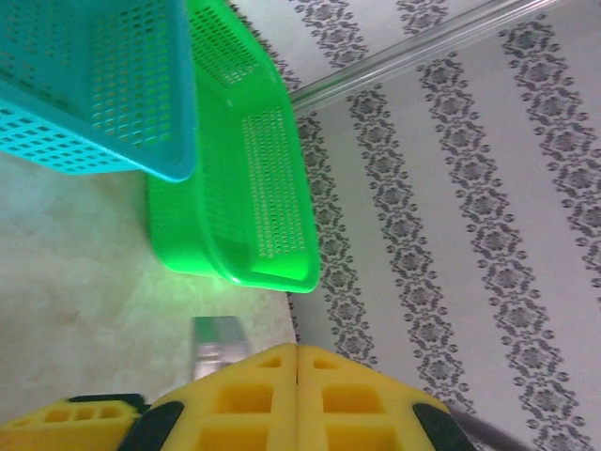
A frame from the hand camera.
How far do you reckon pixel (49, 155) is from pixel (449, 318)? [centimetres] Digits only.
57.5
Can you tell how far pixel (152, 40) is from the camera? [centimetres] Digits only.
35.0
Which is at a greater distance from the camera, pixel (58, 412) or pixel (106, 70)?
pixel (106, 70)
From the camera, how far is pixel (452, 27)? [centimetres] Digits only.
61.1
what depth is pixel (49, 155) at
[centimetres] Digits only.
27.1
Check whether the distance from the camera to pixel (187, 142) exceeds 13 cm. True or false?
True
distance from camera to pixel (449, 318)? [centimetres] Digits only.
59.4
